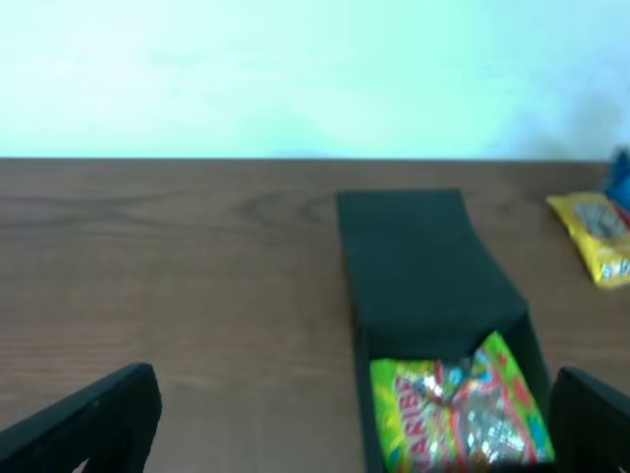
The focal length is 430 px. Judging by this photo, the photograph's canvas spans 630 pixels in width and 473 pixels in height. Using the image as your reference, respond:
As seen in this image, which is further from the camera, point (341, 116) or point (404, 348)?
point (341, 116)

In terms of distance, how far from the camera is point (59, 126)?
0.677m

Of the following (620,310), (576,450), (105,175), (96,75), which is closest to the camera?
(576,450)

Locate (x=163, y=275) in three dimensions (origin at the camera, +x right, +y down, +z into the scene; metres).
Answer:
(-0.198, 0.051, 0.579)

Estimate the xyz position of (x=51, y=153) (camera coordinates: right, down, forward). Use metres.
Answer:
(-0.419, -0.133, 0.715)

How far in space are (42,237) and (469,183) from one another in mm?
632

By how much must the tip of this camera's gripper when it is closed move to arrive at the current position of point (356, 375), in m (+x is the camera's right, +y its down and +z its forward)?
(0.043, 0.132, 0.413)

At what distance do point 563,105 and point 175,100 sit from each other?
0.603 m

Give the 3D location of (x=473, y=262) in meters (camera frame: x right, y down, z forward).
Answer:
(0.209, 0.034, 0.546)

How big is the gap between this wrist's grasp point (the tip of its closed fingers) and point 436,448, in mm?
420

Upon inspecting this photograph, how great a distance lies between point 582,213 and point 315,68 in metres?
0.452

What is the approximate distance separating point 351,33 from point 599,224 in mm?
454

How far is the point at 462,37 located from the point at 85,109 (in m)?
0.555

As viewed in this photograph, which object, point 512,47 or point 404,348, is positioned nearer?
point 404,348

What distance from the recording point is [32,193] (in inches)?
25.58

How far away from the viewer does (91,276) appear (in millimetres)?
576

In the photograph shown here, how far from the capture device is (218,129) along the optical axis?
68.3cm

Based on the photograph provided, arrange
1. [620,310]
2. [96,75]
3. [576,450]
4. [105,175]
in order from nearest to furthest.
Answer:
[576,450] < [620,310] < [96,75] < [105,175]

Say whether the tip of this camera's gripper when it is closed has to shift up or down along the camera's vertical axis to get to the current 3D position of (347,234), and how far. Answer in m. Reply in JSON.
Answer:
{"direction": "up", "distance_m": 0.037}

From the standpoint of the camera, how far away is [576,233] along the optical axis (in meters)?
0.597

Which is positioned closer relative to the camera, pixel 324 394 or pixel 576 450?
pixel 576 450

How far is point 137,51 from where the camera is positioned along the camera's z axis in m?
0.593

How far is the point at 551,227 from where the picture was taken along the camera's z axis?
0.633 meters

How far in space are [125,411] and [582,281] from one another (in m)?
0.654

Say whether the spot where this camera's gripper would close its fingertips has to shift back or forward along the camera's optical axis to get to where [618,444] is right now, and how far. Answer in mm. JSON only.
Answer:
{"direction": "back", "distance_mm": 28}

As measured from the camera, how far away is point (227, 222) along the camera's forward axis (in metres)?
0.628

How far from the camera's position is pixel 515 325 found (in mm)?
490
